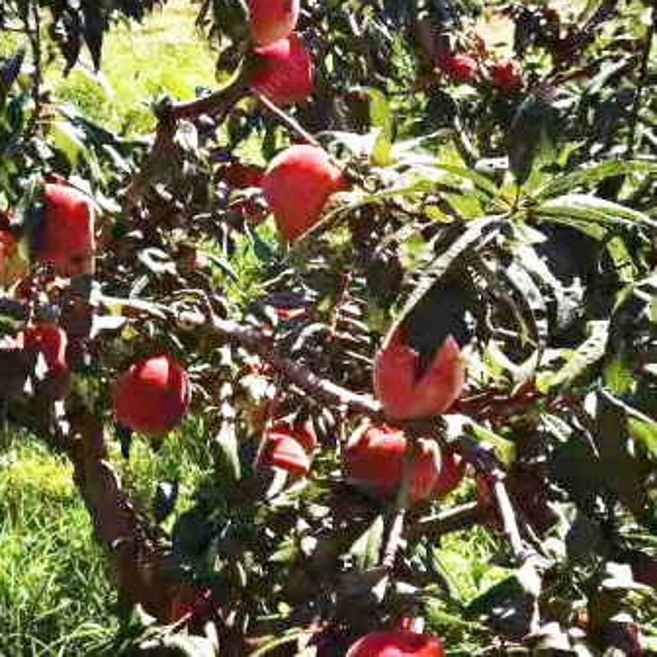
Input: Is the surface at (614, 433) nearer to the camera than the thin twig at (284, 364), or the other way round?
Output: In this photo, of the thin twig at (284, 364) and the surface at (614, 433), the one closer to the camera is the surface at (614, 433).
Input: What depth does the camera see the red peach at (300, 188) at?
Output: The range from the camera to the red peach at (300, 188) is 1.59 m.
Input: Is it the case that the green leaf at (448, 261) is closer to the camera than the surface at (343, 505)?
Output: Yes
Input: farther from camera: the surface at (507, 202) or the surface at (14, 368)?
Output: Of the surface at (507, 202) and the surface at (14, 368), the one sitting further away is the surface at (14, 368).
